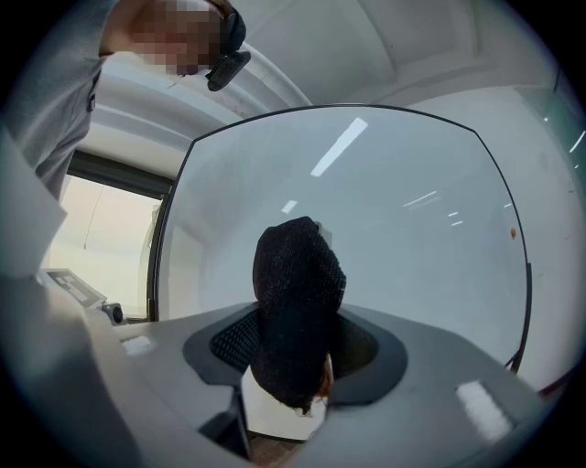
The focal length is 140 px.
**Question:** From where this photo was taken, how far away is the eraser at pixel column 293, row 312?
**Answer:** It's 0.082 m away.

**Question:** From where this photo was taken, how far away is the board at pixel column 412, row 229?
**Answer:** It's 0.211 m away.

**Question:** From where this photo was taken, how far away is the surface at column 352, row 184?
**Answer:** It's 0.254 m away.

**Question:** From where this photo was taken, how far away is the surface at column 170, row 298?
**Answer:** It's 0.258 m away.

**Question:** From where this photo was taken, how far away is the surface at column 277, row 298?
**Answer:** It's 0.087 m away.

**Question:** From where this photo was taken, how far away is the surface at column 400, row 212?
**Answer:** It's 0.223 m away.

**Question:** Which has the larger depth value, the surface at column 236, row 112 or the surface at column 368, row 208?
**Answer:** The surface at column 236, row 112, by depth.

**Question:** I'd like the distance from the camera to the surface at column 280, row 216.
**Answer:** That's 0.260 m.

